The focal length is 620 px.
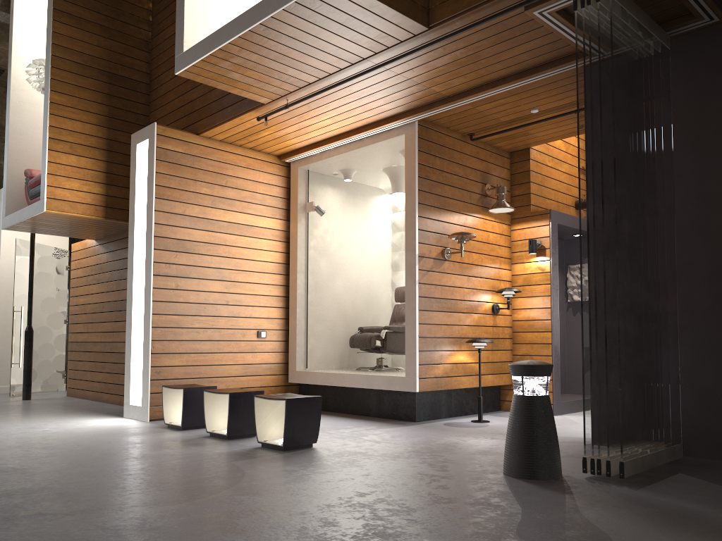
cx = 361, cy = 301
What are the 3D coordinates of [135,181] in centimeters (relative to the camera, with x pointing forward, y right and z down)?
(674, -243, -130)

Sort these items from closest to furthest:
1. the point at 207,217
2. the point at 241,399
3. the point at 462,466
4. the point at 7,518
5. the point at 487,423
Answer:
the point at 7,518 < the point at 462,466 < the point at 241,399 < the point at 487,423 < the point at 207,217

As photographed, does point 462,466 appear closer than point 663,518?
No

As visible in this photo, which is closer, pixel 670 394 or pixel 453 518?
pixel 453 518

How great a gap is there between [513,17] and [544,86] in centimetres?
131

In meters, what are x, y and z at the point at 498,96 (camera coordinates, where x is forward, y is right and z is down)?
(5.74, 1.26, -1.88)

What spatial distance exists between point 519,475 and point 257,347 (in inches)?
164

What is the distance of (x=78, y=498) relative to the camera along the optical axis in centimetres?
321

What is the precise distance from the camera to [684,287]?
4.51 m

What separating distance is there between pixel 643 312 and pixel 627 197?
72 cm

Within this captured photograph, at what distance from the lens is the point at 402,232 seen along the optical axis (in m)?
8.57

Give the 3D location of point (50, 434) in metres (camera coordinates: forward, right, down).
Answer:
(5.39, -2.68, 1.15)

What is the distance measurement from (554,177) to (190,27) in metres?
4.56

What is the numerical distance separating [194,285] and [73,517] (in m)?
4.05

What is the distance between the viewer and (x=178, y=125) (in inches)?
281

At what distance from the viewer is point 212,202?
22.7 feet

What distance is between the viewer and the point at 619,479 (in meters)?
3.69

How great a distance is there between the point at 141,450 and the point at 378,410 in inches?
108

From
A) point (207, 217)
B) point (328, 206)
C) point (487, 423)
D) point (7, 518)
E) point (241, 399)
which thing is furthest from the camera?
point (328, 206)

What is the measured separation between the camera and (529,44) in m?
4.74

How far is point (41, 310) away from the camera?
381 inches

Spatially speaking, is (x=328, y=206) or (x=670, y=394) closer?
(x=670, y=394)

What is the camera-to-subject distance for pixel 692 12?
13.6 ft
